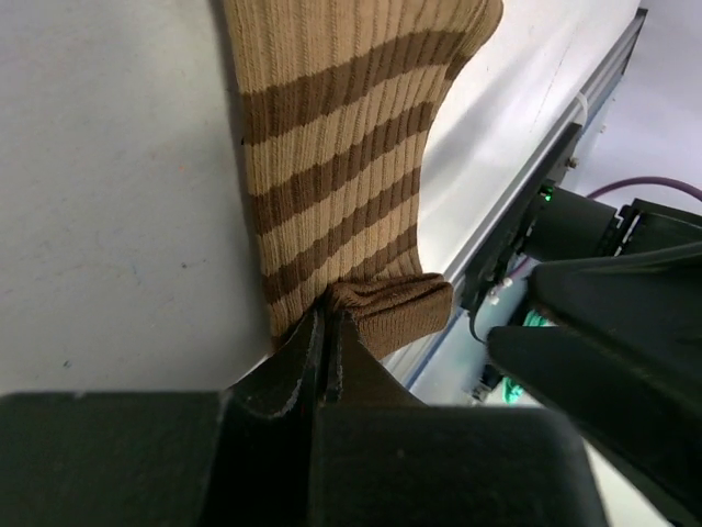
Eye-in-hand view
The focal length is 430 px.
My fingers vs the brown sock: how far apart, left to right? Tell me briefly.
Estimate: 0.2 inches to the right.
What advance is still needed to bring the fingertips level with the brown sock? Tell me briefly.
Around 0.7 inches forward.
